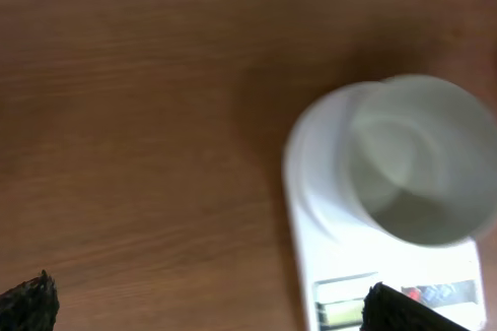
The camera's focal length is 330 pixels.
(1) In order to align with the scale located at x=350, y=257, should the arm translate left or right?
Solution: right
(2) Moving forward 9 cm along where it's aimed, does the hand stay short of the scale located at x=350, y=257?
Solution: Yes.
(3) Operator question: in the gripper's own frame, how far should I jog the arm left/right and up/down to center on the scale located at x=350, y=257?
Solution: Right: 11.2 cm and down: 10.3 cm.
